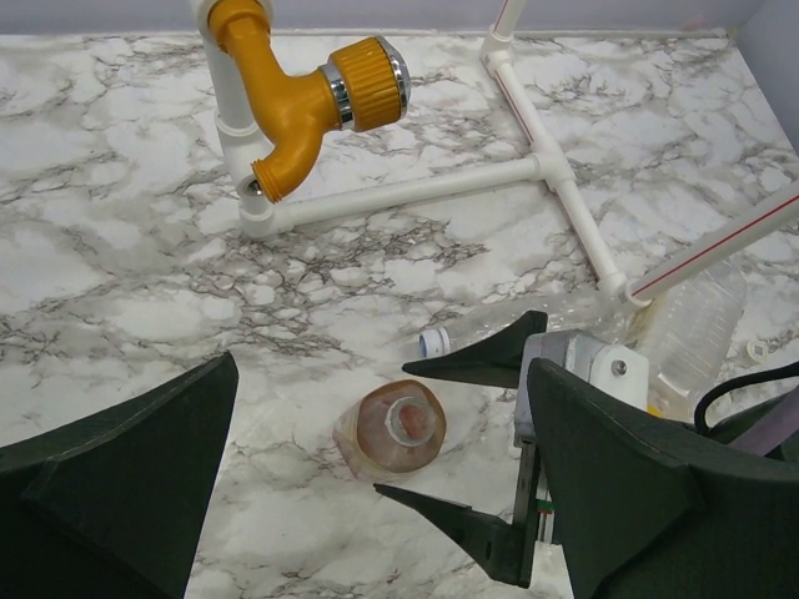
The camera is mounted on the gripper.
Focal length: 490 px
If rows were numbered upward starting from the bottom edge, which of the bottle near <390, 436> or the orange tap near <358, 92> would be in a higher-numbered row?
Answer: the orange tap
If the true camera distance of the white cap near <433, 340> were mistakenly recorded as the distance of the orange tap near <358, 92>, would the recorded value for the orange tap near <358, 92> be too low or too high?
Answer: too high
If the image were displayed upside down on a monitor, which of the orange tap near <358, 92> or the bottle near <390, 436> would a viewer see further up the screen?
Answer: the bottle
